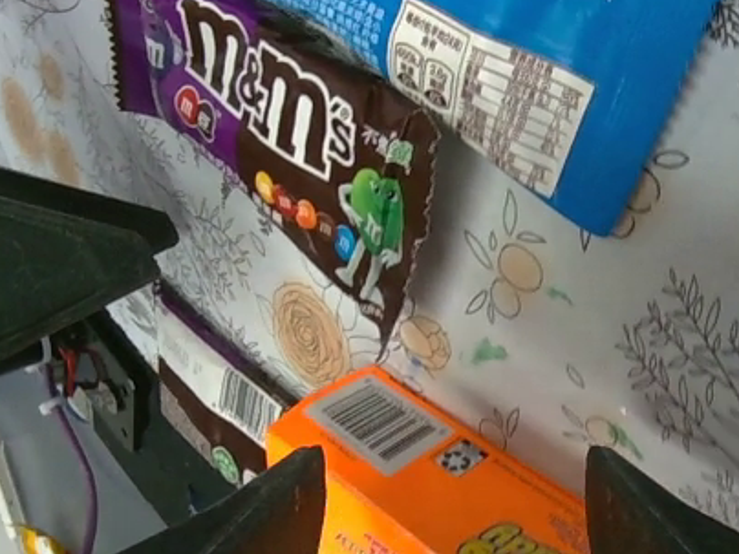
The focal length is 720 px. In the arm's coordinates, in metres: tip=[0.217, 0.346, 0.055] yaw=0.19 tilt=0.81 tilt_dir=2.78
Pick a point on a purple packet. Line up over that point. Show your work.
Purple packet: at (332, 149)
Where the gripper would land: (560, 391)
Error right in the picture ≈ -0.058 m
Error up in the picture ≈ 0.053 m
Picture right, in the arm's axes = (cos(yaw), sin(yaw)) = (cos(0.19), sin(0.19)) = (0.982, 0.189)
Picture up, in the arm's axes = (-sin(yaw), cos(yaw)) = (-0.189, 0.982)
Move = error right · picture right + error up · picture up = -0.058 · (0.982, 0.189) + 0.053 · (-0.189, 0.982) = (-0.067, 0.041) m
New position = tip + move = (0.217, 0.346) + (-0.067, 0.041) = (0.150, 0.387) m
Length of the move = √((-0.067)² + 0.041²) = 0.079 m
Lined up to begin with (within 0.02 m)? 0.079 ≥ 0.02, so no
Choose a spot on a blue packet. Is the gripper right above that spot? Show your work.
Blue packet: at (546, 35)
Where the gripper would land: (560, 391)
Error right in the picture ≈ 0.000 m
Error up in the picture ≈ 0.079 m
Picture right, in the arm's axes = (cos(yaw), sin(yaw)) = (cos(0.19), sin(0.19)) = (0.982, 0.189)
Picture up, in the arm's axes = (-sin(yaw), cos(yaw)) = (-0.189, 0.982)
Move = error right · picture right + error up · picture up = 0.000 · (0.982, 0.189) + 0.079 · (-0.189, 0.982) = (-0.015, 0.078) m
New position = tip + move = (0.217, 0.346) + (-0.015, 0.078) = (0.202, 0.424) m
Length of the move = √((-0.015)² + 0.078²) = 0.079 m
Lined up (within 0.02 m)? 0.079 ≥ 0.02, so no
